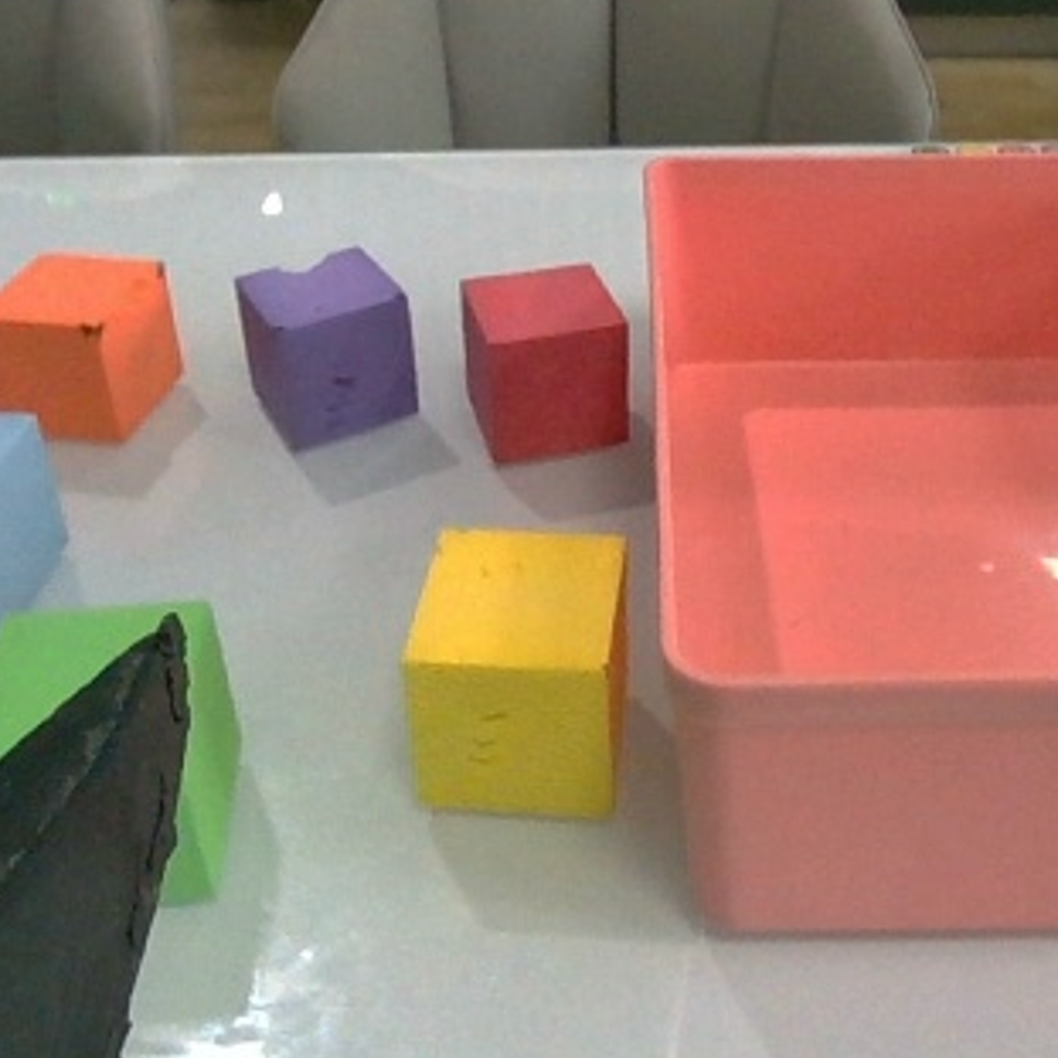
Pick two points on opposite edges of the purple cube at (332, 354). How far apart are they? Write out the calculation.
Physical size ~ 7.5 cm
Opposite edges: (311, 269), (352, 434)
Size in the image = sqrt((352 - 311)**2 + (434 - 269)**2) = 170 px
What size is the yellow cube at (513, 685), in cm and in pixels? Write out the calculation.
Physical size ~ 8.5 cm
Opposite edges: (513, 532), (513, 811)
Size in the image = 811 - 532 = 279 px
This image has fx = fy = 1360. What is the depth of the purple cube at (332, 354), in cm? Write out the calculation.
Depth = focal length * physical size / size in the image = 1360 * 7.5 / 170 = 60.0 cm
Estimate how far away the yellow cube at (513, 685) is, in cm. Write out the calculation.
Depth = focal length * physical size / size in the image = 1360 * 8.5 / 279 = 41.4 cm
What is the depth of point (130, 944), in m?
0.089
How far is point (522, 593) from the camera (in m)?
0.410
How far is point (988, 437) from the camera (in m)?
0.587
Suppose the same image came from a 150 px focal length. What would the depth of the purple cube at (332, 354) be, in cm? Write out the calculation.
Depth = focal length * physical size / size in the image = 150 * 7.5 / 170 = 6.6 cm
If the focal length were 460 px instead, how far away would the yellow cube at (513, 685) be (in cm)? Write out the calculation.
Depth = focal length * physical size / size in the image = 460 * 8.5 / 279 = 14.0 cm
